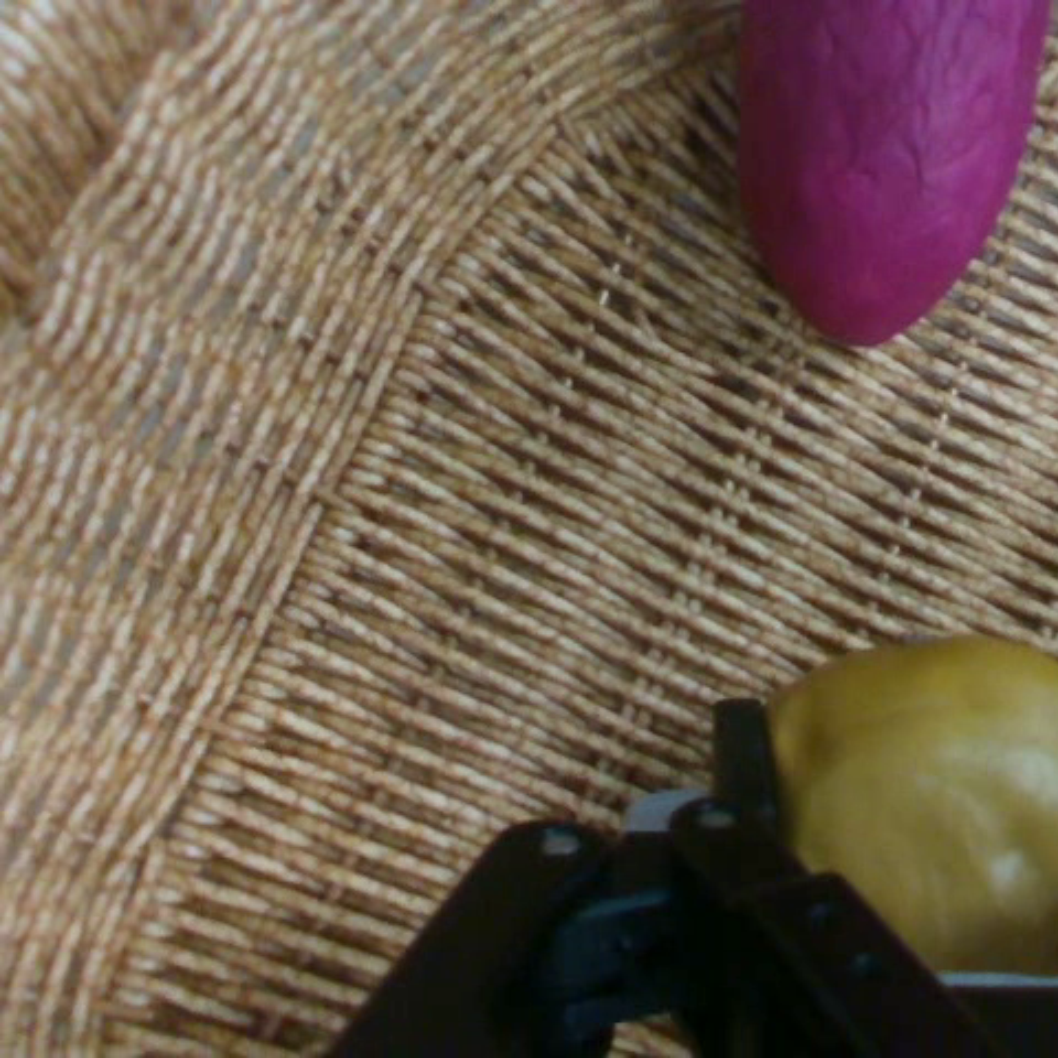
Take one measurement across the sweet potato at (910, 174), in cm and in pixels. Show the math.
Physical size ≈ 4.2 cm
Endpoints: (739, 174), (1015, 174)
Size in the image = 1015 - 739 = 276 px
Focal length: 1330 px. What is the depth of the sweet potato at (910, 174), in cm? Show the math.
Depth = focal length * physical size / size in the image = 1330 * 4.2 / 276 = 20.2 cm
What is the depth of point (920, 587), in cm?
22.7
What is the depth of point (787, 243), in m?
0.208
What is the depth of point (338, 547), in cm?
21.7
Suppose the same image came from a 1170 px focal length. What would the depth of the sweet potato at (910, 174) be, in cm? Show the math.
Depth = focal length * physical size / size in the image = 1170 * 4.2 / 276 = 17.8 cm
